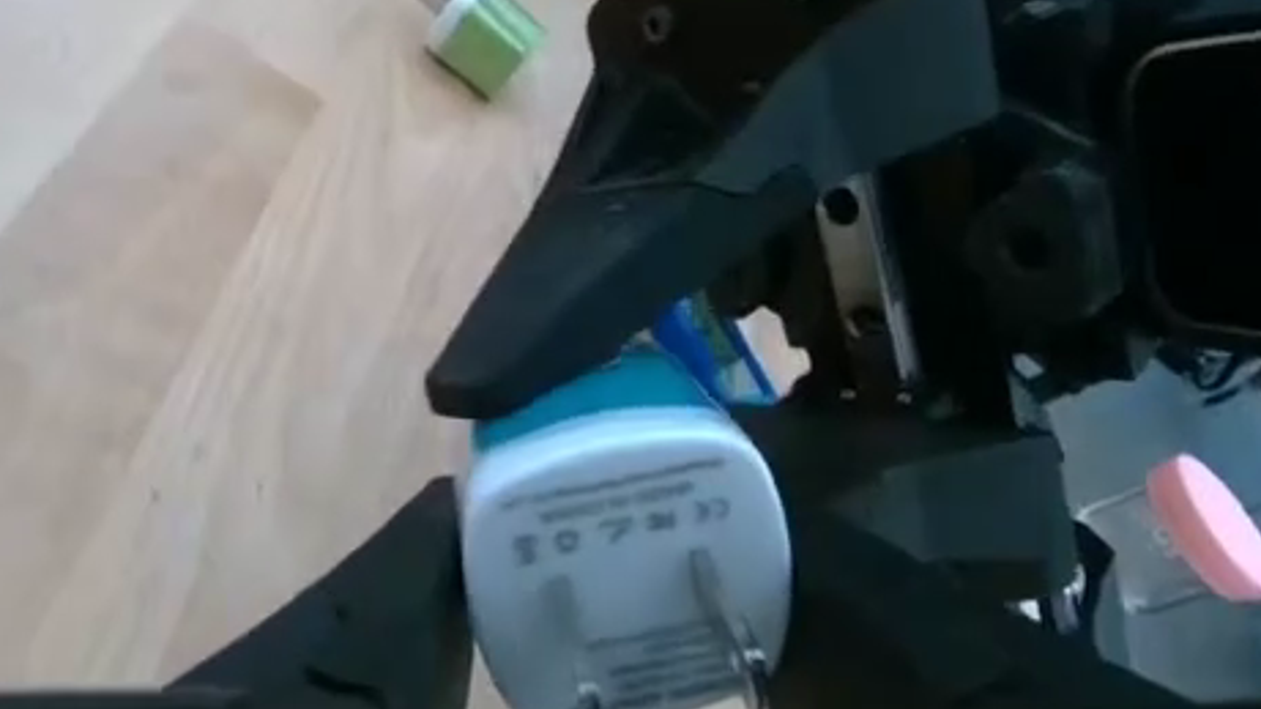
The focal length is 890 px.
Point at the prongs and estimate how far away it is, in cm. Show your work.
Location: (712, 598)
Edge pixels: (695, 549), (766, 703)
Size in the image = sqrt((766 - 695)**2 + (703 - 549)**2) = 170 px
Physical size ~ 1.6 cm
Depth = focal length * physical size / size in the image = 890 * 1.6 / 170 = 8.4 cm
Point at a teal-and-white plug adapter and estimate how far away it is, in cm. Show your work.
Location: (625, 521)
Edge pixels: (464, 552), (780, 499)
Size in the image = sqrt((780 - 464)**2 + (552 - 499)**2) = 320 px
Physical size ~ 2.9 cm
Depth = focal length * physical size / size in the image = 890 * 2.9 / 320 = 8.1 cm
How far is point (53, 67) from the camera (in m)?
0.228
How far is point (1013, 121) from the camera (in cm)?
12.4
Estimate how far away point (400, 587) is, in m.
0.076
